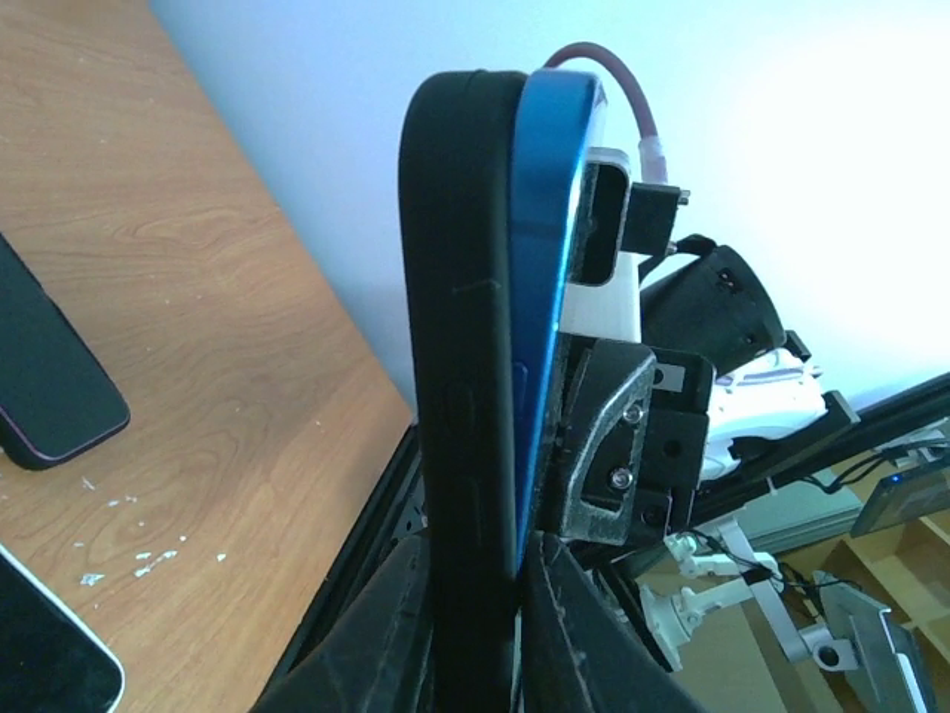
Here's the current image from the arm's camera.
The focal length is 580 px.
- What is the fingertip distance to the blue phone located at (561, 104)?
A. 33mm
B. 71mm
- B
